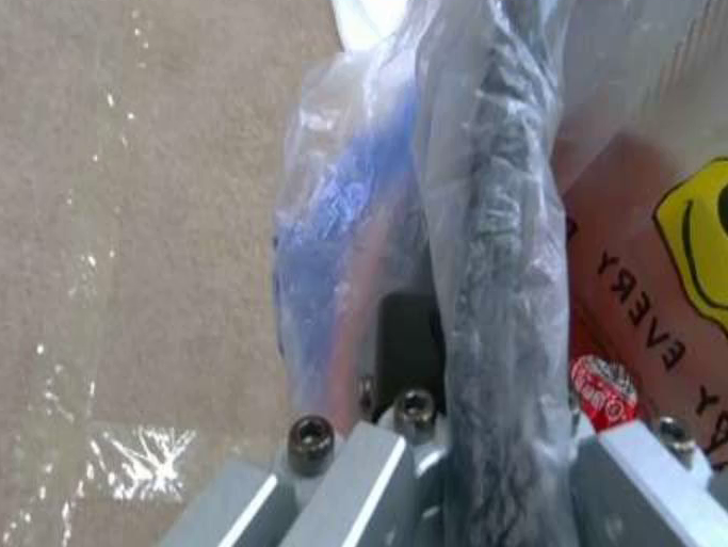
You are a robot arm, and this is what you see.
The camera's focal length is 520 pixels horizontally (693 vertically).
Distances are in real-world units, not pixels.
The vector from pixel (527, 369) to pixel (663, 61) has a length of 11.6 centimeters.
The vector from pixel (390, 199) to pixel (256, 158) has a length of 38.2 centimeters.
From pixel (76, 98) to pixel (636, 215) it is 45.9 centimeters.
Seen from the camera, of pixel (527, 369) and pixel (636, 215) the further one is pixel (636, 215).
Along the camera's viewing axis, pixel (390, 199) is 14.2 centimeters out.
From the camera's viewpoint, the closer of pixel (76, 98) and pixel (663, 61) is pixel (663, 61).
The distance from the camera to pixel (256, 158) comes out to 50.3 centimeters.
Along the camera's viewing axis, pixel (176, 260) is 45.9 centimeters out.
